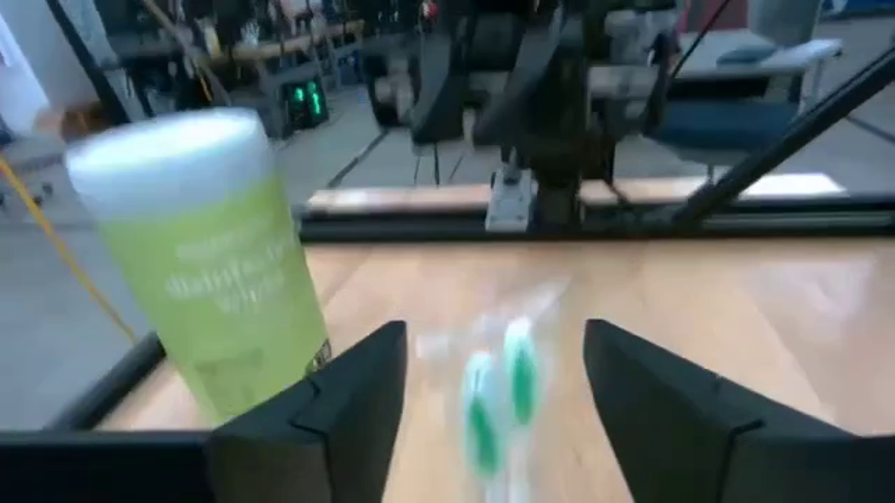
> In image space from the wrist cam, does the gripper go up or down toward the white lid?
Up
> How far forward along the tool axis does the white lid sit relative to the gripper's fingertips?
About 133 mm
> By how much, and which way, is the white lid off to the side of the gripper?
Left 156 mm
